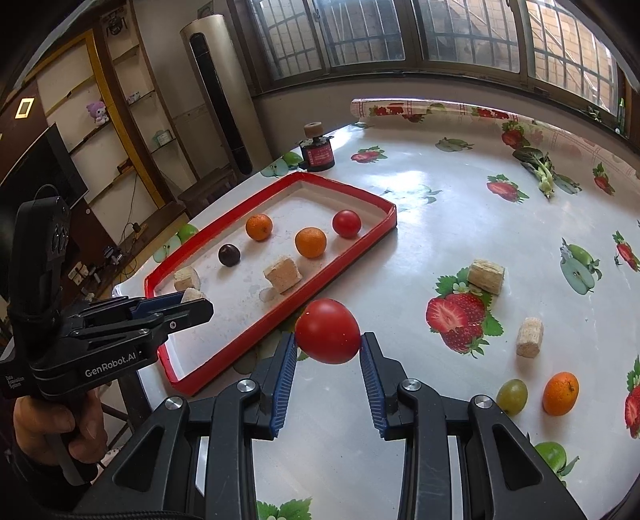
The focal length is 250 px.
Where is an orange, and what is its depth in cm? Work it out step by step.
Location: (310, 239)
Edge pixels: (295, 242), (326, 242)
Size in pixels = 326 − 295 = 31 px
True size ≈ 3.4 cm
Depth = focal length × true size ÷ size in pixels = 250 × 3.4 ÷ 31 = 27.4 cm
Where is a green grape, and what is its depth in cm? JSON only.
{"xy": [512, 396], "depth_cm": 12.1}
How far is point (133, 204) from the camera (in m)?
1.511
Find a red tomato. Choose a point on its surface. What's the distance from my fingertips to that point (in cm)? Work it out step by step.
Where the fingertips would meet: pixel (328, 343), depth ≈ 12.9 cm
Red tomato: pixel (327, 331), depth ≈ 10.7 cm
Ahead = object depth − fingertip depth = 10.7 − 12.9 = -2.2 cm
Right of the fingertips ≈ -0.1 cm
Down from the fingertips ≈ -1.2 cm
Straight-line distance = √(ahead² + right² + down²) = √((-2.2)² + (-0.1)² + (-1.2)²) = 2.5 cm
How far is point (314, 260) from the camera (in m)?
0.274
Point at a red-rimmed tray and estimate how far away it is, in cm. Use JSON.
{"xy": [250, 309], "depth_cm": 24.6}
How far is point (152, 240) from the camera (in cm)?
142.5
